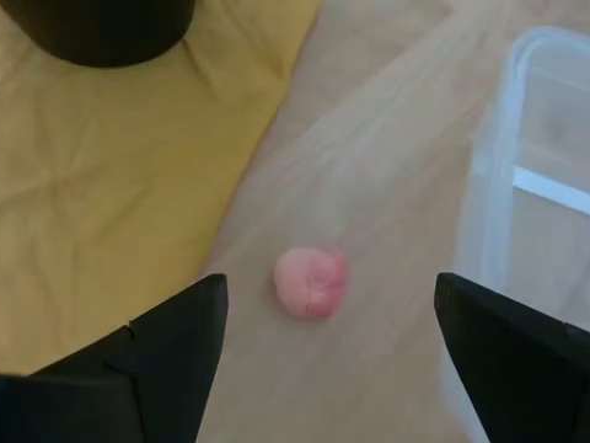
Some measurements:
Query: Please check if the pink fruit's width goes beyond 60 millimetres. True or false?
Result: false
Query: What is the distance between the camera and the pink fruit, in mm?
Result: approx. 153 millimetres
